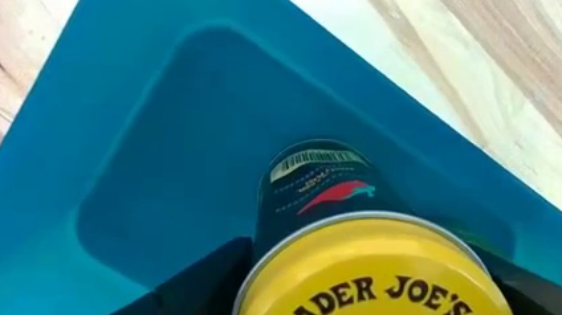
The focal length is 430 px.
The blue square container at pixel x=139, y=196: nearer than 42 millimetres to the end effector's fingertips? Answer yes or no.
No
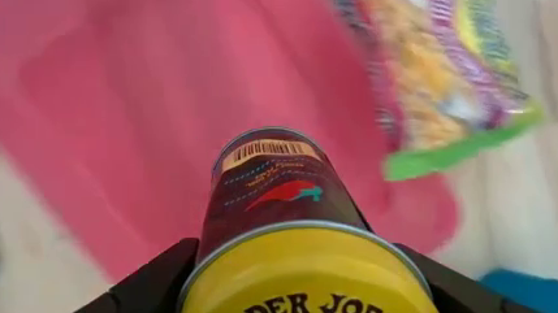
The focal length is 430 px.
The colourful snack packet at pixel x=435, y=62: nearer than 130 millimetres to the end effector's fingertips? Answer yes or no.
No
